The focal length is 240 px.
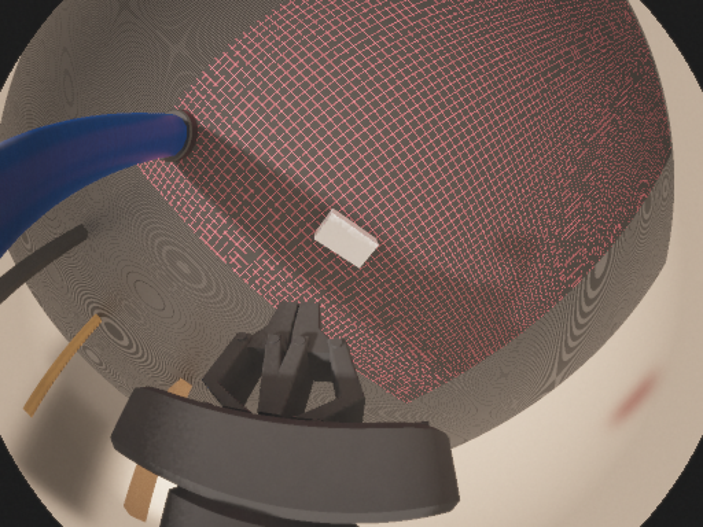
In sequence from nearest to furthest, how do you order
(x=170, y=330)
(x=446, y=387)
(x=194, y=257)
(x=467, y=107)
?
(x=467, y=107), (x=194, y=257), (x=170, y=330), (x=446, y=387)

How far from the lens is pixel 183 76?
0.821 m

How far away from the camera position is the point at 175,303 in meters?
1.474

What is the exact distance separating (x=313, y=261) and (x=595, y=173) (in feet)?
2.265

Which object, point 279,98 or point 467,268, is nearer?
point 279,98

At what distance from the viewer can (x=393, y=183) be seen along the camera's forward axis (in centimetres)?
35.9

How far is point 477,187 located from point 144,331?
2.555m

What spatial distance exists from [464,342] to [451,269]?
0.227 metres

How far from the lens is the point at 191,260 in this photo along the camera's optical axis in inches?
52.25

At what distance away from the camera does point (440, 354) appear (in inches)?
21.56

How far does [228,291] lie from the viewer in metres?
1.446

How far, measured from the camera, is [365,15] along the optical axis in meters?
0.230

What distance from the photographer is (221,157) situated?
1.051ft

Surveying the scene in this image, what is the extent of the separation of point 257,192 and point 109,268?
2.086m

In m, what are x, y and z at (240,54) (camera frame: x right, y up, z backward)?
(-0.168, 0.319, -0.246)

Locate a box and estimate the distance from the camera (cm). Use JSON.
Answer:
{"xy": [345, 238], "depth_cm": 36.5}

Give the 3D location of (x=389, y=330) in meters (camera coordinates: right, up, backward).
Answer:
(0.079, -0.140, -0.495)

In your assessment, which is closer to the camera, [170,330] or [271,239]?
[271,239]
